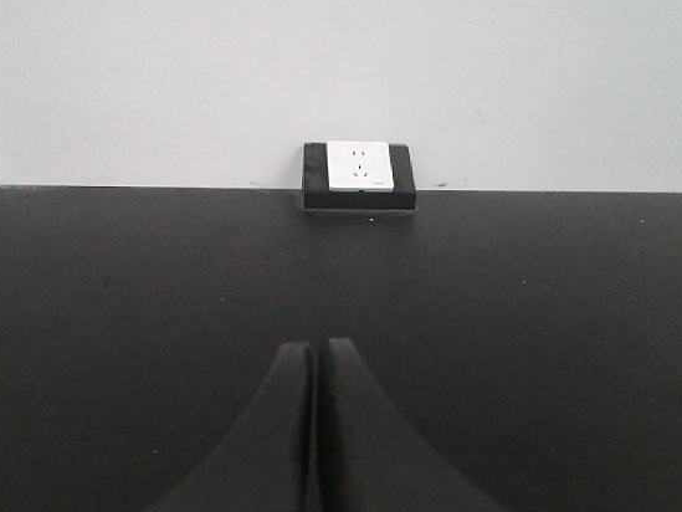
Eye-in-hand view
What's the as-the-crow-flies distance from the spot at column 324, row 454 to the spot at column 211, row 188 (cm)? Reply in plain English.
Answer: About 78.3cm, straight-line.
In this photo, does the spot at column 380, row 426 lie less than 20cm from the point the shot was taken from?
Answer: Yep.
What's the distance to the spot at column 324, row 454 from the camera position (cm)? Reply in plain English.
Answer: Approximately 11.2cm.
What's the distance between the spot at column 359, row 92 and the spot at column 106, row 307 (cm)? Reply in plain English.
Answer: They're about 46.1cm apart.
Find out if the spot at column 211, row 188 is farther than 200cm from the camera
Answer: Nope.
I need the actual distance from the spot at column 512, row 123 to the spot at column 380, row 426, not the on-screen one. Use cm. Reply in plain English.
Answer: Roughly 84.1cm in a straight line.
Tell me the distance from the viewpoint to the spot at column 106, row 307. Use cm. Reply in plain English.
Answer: Looks like 53.2cm.
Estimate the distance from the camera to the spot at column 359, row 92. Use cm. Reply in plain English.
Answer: Its depth is about 82.7cm.
